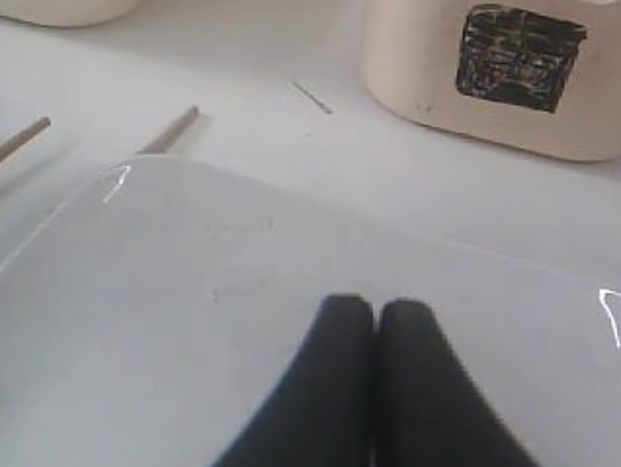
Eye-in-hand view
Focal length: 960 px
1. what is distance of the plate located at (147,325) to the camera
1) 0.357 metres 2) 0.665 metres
1) 0.357 metres
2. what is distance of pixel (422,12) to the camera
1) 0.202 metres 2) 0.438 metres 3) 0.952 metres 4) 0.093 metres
2) 0.438 metres
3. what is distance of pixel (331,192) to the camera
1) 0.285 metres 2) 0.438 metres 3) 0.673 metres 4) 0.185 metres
2) 0.438 metres
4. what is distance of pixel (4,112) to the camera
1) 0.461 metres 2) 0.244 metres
1) 0.461 metres
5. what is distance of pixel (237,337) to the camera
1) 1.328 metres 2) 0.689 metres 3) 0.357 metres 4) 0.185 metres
3) 0.357 metres
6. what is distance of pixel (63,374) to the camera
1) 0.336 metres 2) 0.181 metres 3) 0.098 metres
1) 0.336 metres
